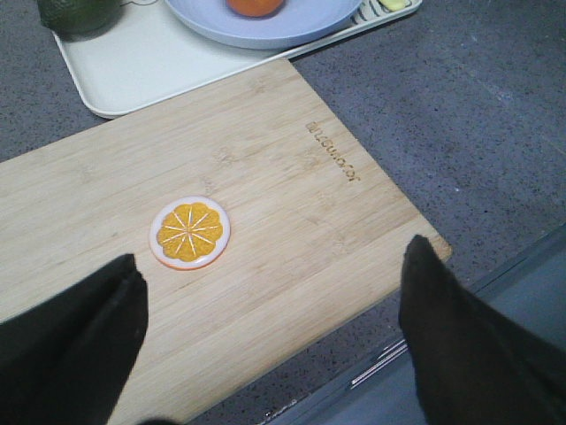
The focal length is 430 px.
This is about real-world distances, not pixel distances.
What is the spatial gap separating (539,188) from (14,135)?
0.445 m

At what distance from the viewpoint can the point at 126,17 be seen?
47.6 centimetres

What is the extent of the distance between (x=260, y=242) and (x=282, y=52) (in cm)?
21.6

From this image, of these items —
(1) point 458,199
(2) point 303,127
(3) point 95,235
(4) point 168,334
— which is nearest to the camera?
(4) point 168,334

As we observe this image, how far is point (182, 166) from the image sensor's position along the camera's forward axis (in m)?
0.352

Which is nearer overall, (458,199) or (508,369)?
(508,369)

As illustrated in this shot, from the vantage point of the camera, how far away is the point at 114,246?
0.310 metres

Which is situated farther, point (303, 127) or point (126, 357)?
point (303, 127)

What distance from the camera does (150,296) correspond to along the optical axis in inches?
11.45

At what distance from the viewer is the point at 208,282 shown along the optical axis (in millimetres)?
298

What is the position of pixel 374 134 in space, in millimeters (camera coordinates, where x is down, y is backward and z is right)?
(-52, -384, 80)

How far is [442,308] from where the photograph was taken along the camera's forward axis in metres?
0.094

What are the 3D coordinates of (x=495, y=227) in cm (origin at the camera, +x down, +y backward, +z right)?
(2.6, -33.3, 16.2)

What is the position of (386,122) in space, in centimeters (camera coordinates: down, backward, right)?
(-6.3, -39.1, 9.2)

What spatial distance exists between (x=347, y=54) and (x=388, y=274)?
0.242 metres

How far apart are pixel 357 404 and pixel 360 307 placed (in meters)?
0.057

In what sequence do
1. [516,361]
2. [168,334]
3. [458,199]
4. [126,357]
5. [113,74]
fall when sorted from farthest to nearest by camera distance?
[113,74]
[458,199]
[168,334]
[126,357]
[516,361]

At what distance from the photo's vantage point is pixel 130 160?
0.353 m

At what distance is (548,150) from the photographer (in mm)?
373

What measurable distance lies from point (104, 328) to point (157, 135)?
29.9cm

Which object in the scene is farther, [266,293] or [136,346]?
[266,293]

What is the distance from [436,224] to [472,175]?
6.0cm

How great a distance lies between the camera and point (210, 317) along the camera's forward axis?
0.285 metres
